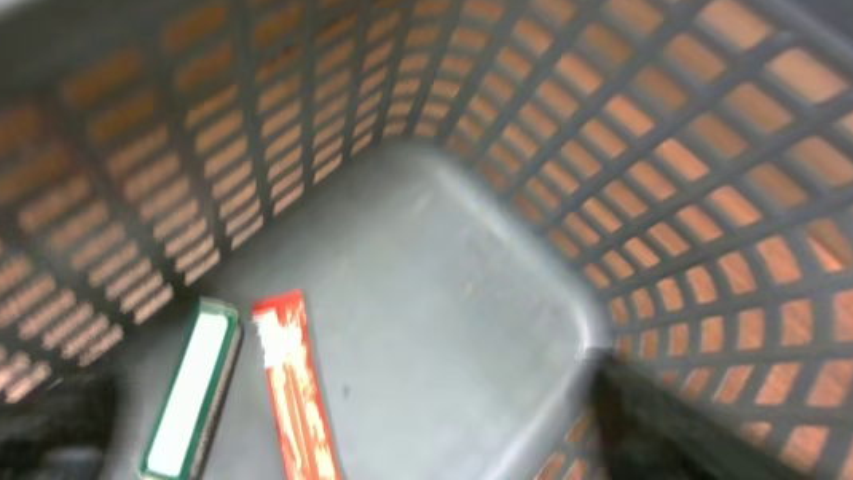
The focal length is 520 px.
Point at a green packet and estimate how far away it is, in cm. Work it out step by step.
Position in the image: (185, 423)
Edge pixels: (170, 386), (220, 402)
Size in the image = √((220 - 170)² + (402 - 386)²) = 52 px
Real size ≈ 3.0 cm
Distance from the camera = focal length · real size / size in the image = 520 · 3.0 / 52 = 30.0 cm
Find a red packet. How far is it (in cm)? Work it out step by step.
Position in the image: (281, 314)
Edge pixels: (272, 394), (317, 385)
Size in the image = √((317 - 272)² + (394 - 385)²) = 46 px
Real size ≈ 2.9 cm
Distance from the camera = focal length · real size / size in the image = 520 · 2.9 / 46 = 32.8 cm
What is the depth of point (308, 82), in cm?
26.4
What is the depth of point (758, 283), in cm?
26.5
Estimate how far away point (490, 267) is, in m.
0.379
